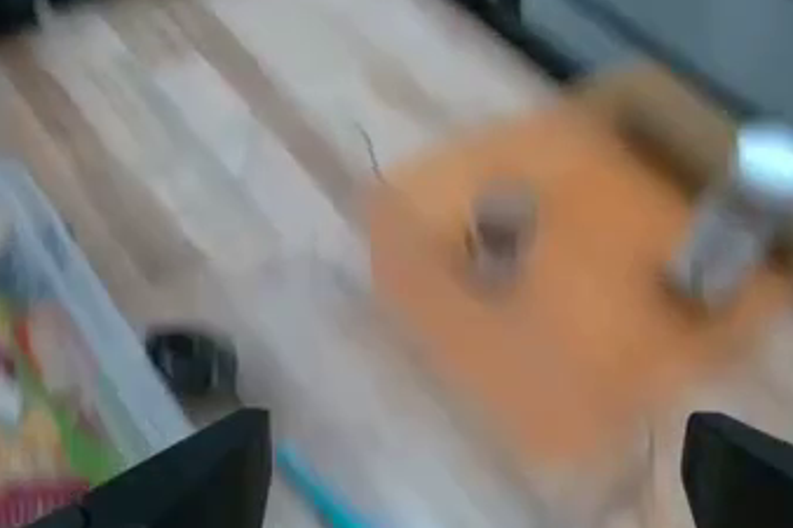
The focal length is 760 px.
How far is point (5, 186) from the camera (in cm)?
28.9
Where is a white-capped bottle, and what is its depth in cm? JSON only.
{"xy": [766, 188], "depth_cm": 41.2}
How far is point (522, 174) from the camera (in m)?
0.542
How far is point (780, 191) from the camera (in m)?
0.411
